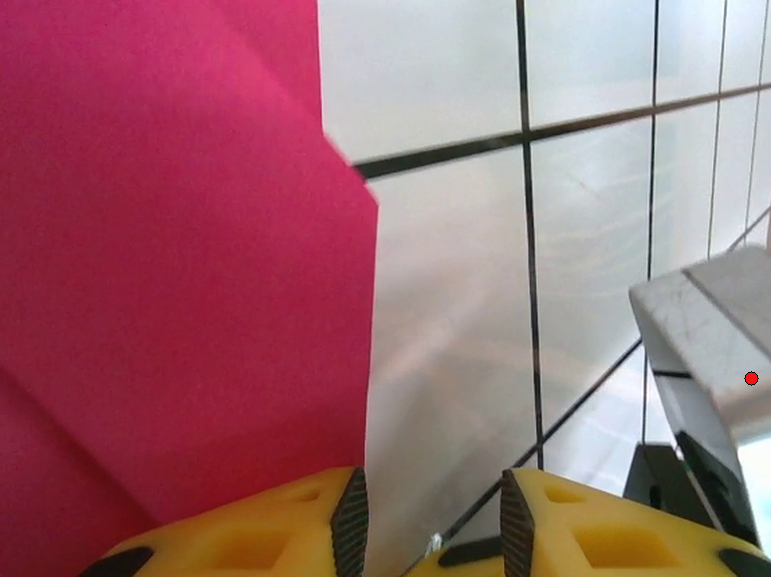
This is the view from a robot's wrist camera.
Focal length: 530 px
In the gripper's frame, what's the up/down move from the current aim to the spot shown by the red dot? 3.4 cm up
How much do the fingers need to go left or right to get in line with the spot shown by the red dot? 4.0 cm to the right
